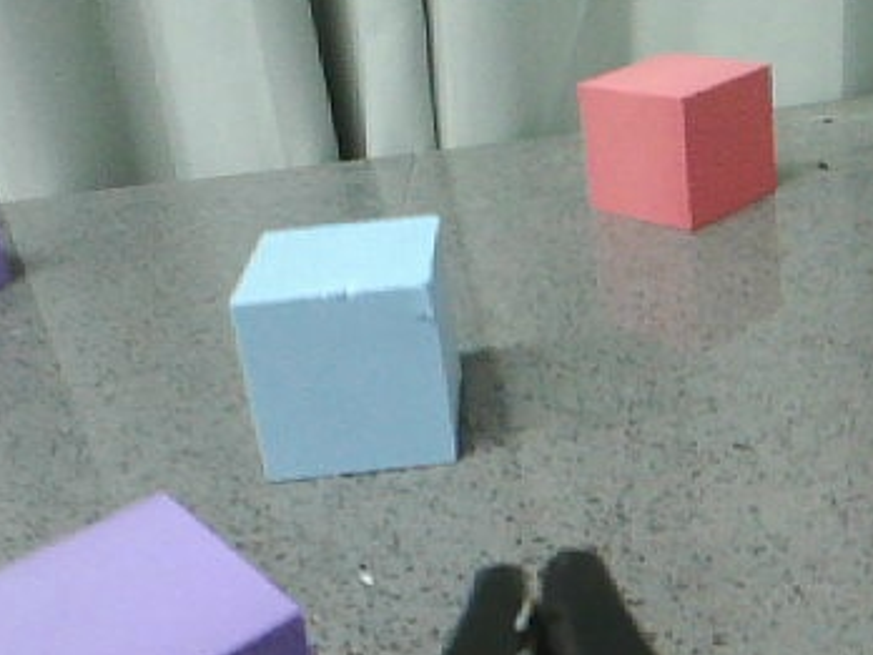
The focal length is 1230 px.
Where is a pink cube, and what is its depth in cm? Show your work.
Location: (678, 129)
Edge pixels: (587, 150), (775, 135)
Size in the image = √((775 - 587)² + (150 - 135)²) = 189 px
Real size ≈ 8.4 cm
Depth = focal length · real size / size in the image = 1230 · 8.4 / 189 = 54.7 cm
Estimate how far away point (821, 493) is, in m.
0.34
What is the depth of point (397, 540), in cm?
34.9
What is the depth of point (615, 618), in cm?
10.0
